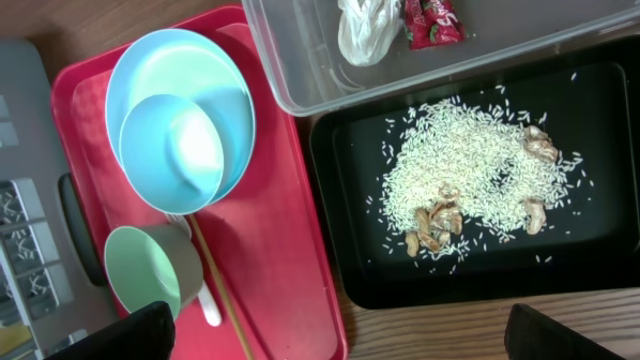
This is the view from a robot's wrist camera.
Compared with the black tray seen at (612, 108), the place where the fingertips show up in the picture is lower.
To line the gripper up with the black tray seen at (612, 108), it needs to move 9 inches right.
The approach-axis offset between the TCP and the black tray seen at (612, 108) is 8 inches.
